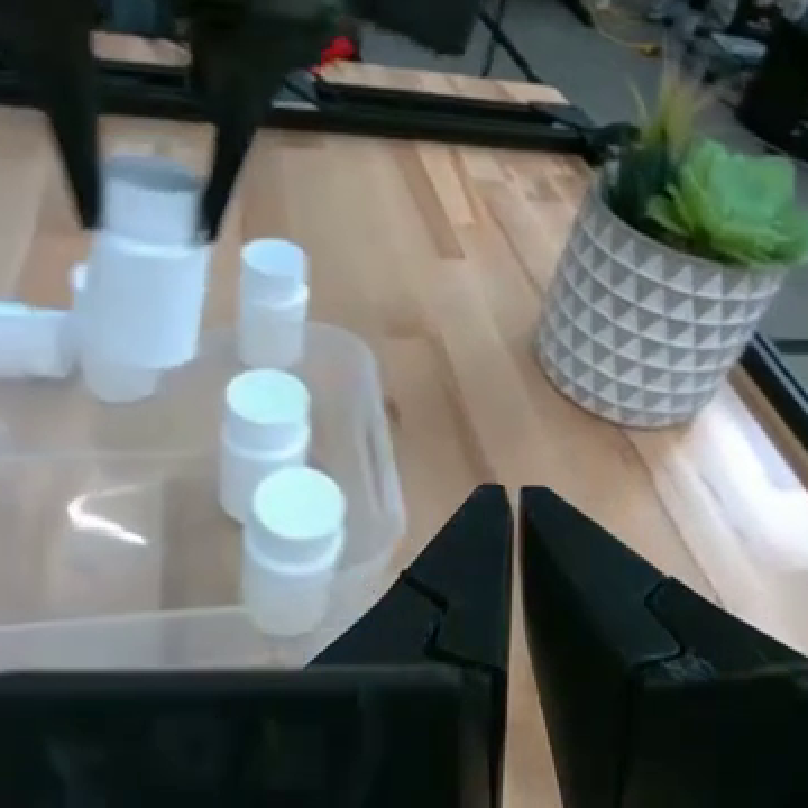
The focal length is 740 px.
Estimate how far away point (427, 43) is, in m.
0.23
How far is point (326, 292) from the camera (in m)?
0.51
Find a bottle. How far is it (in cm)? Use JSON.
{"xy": [297, 503], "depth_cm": 28.5}
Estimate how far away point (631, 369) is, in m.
0.44
